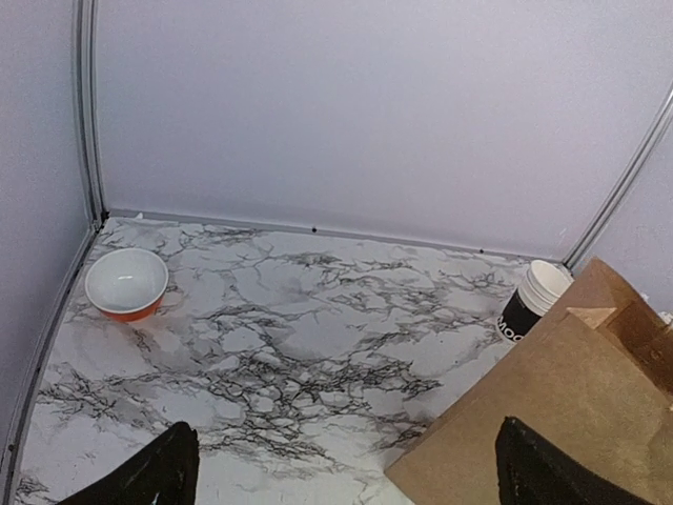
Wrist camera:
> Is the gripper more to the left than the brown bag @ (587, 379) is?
Yes.
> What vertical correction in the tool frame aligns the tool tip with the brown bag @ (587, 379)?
4.9 centimeters down.
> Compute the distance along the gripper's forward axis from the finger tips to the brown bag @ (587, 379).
6.2 centimeters.
